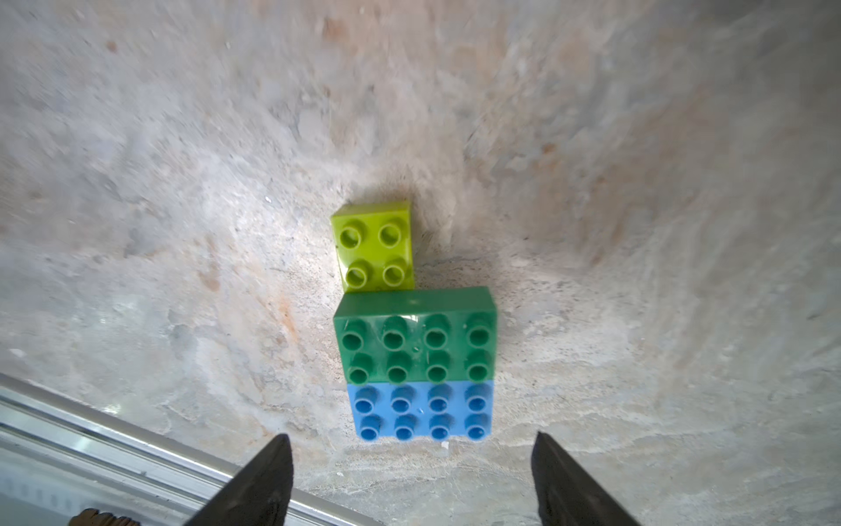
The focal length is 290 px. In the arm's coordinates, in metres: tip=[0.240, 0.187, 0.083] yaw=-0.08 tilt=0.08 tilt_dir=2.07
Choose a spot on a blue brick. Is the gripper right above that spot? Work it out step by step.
Blue brick: at (413, 410)
Where the gripper would land: (413, 374)
Error right in the picture: about 0.000 m
Error up in the picture: about -0.020 m
Picture right, in the arm's axes = (cos(yaw), sin(yaw)) = (cos(-0.08), sin(-0.08)) = (0.997, -0.080)
Picture up, in the arm's axes = (-sin(yaw), cos(yaw)) = (0.080, 0.997)
Move = error right * picture right + error up * picture up = 0.000 * (0.997, -0.080) + (-0.020) * (0.080, 0.997) = (-0.002, -0.020) m
Goal = tip + move = (0.240, 0.187) + (-0.002, -0.020) = (0.238, 0.167) m
Distance to move = sqrt((-0.002)^2 + (-0.020)^2) = 0.02010 m
Lined up (within 0.02 m)? 0.02010 >= 0.02, so no
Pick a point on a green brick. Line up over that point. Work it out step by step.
Green brick: at (407, 335)
Where the gripper would land: (413, 374)
Error right in the picture: about -0.003 m
Error up in the picture: about 0.019 m
Picture right, in the arm's axes = (cos(yaw), sin(yaw)) = (cos(-0.08), sin(-0.08)) = (0.997, -0.080)
Picture up, in the arm's axes = (-sin(yaw), cos(yaw)) = (0.080, 0.997)
Move = error right * picture right + error up * picture up = -0.003 * (0.997, -0.080) + 0.019 * (0.080, 0.997) = (-0.001, 0.019) m
Goal = tip + move = (0.240, 0.187) + (-0.001, 0.019) = (0.239, 0.206) m
Distance to move = sqrt((-0.001)^2 + 0.019^2) = 0.019 m
Lined up before moving (within 0.02 m)? 0.019 < 0.02, so yes
